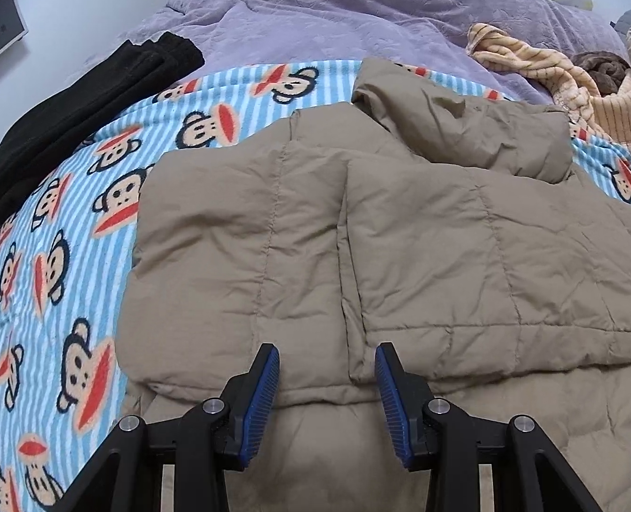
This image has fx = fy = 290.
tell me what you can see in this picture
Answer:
a two-fingered black gripper with blue pads is over a partly folded tan quilted garment, lying on a blue striped cloth with cartoon monkey faces, with black fabric and purple bedding nearby.
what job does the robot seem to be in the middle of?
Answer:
it looks like it's folding a piece of clothing on a bed.
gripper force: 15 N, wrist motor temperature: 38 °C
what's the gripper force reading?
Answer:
the gripper force is 15 N.
Say the depth of point x=91, y=187. I need it in centimetres.
Answer:
It's roughly 23.9 cm from the lens.
So how far away from us is the tan quilted puffer jacket @ x=371, y=247 in this picture (centimetres)?
Answer:
That's 15.5 cm.
Are the camera and point x=294, y=359 more than 5.4 cm apart? True or false?
Answer:
True
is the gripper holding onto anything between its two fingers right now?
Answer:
no, it's empty
